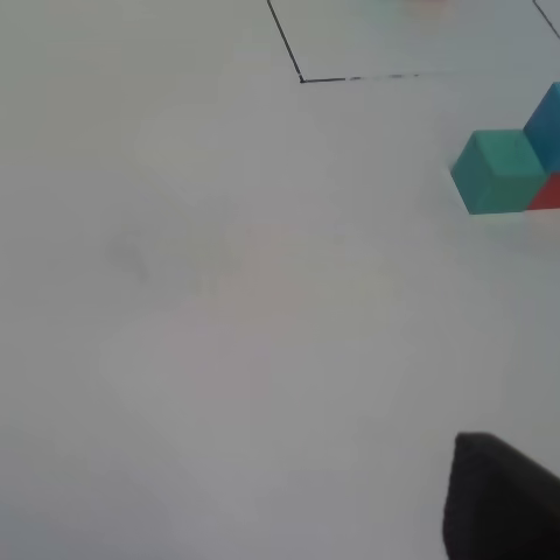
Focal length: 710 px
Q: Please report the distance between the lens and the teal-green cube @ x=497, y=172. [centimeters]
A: Roughly 45.3 cm from the viewpoint.
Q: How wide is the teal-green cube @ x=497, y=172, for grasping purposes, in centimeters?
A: Approximately 5.8 cm.
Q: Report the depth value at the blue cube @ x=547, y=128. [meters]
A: The depth is 0.454 m.
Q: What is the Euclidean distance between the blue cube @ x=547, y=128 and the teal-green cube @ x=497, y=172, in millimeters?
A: 42 mm
